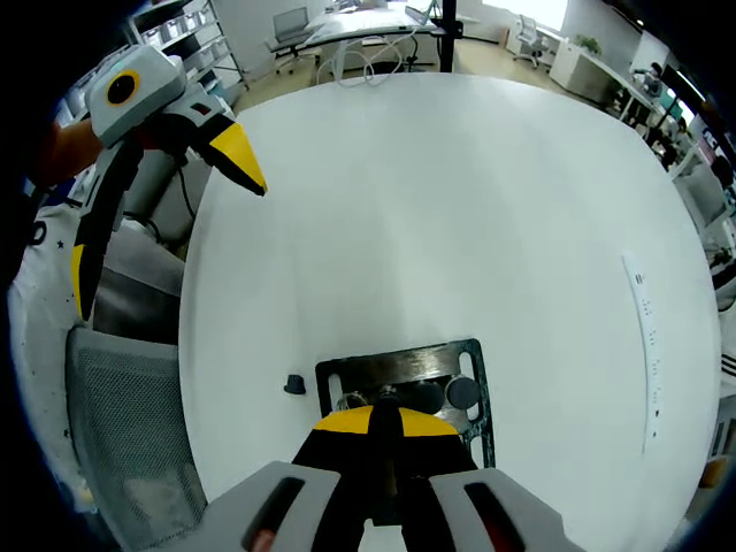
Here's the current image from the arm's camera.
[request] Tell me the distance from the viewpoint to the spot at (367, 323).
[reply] roughly 0.207m
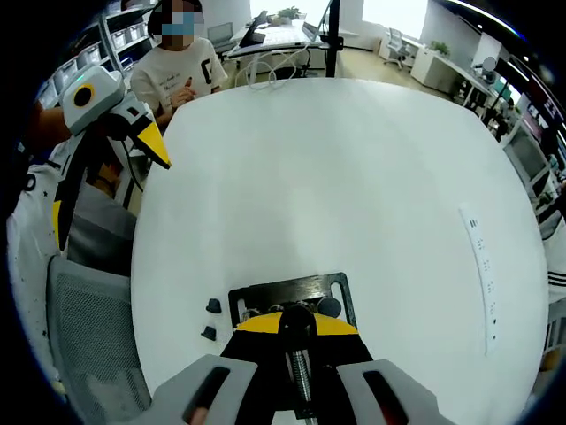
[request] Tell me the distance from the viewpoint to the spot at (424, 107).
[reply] roughly 0.373m
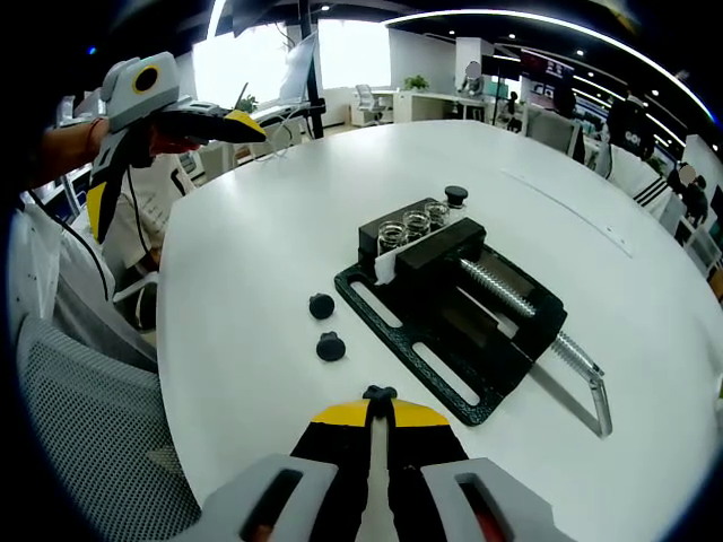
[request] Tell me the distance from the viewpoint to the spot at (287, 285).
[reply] roughly 0.199m
